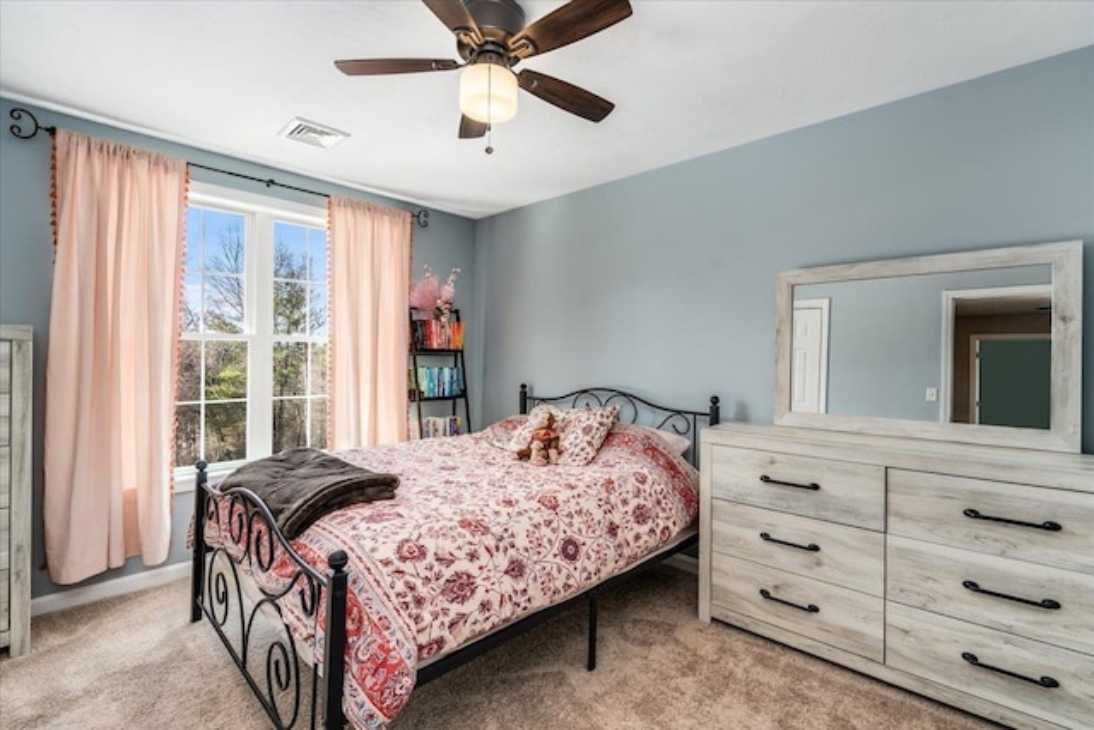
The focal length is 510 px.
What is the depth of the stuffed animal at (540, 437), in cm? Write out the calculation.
Edge pixels: (547, 413), (547, 465)
True span ~ 29.0 cm
Apparent span = 465 - 413 = 52 px
Distance from the camera = focal length * true span / apparent span = 510 * 29.0 / 52 = 284.4 cm
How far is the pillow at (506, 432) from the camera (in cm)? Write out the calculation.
Edge pixels: (480, 432), (532, 431)
True span ~ 34.8 cm
Apparent span = sqrt((532 - 480)**2 + (432 - 431)**2) = 52 px
Distance from the camera = focal length * true span / apparent span = 510 * 34.8 / 52 = 341.3 cm
